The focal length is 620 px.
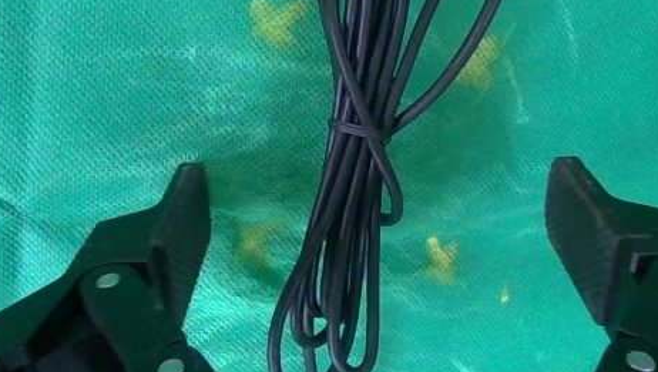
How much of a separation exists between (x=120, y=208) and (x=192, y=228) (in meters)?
0.04

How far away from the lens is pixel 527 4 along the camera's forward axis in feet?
0.56

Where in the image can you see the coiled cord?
[366,133]

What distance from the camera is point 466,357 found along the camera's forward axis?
0.670 feet

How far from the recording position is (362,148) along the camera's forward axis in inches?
5.94

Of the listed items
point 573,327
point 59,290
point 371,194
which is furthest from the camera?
point 573,327

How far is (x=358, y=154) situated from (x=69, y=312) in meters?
0.07

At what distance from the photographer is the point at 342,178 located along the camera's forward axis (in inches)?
6.01

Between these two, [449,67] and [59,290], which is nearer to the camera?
[59,290]

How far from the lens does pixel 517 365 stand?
209 mm

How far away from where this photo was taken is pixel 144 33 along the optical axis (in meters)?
0.16

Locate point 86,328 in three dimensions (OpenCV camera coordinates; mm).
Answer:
(-40, 24, 105)

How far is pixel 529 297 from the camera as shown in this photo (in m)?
0.20

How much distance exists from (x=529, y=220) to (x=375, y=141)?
72 millimetres

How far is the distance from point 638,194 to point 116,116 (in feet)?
0.53

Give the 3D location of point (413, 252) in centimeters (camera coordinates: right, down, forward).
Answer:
(2.6, 2.0, 18.9)

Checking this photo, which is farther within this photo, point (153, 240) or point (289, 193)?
point (289, 193)

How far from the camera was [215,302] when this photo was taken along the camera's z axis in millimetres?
182
